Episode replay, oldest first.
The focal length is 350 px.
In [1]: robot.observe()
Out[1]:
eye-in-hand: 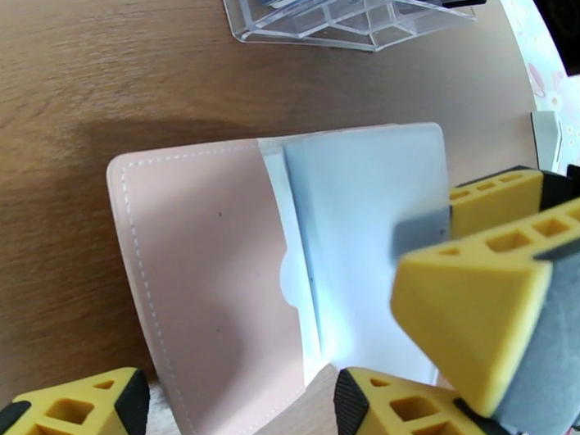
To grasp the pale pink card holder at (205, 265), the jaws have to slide left.
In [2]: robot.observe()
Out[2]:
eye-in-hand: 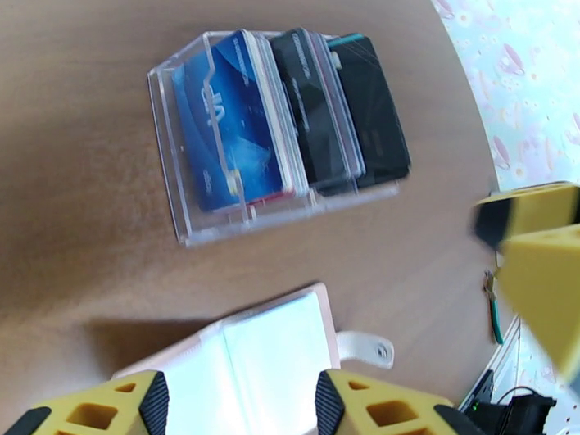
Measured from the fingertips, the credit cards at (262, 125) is 11 cm away.
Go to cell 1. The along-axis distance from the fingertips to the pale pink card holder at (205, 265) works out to 2 cm.
